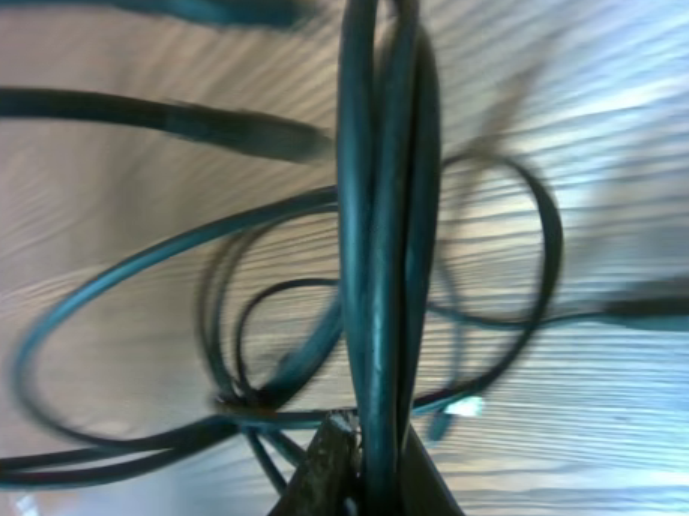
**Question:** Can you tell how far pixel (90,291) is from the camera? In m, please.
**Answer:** 0.476 metres

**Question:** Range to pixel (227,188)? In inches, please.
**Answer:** 12.7 inches

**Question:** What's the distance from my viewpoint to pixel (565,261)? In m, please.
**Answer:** 0.206 metres

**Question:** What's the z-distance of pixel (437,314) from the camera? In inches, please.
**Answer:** 9.9 inches

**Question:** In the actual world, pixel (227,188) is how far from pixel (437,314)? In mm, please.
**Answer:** 161 millimetres

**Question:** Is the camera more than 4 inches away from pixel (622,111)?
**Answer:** yep

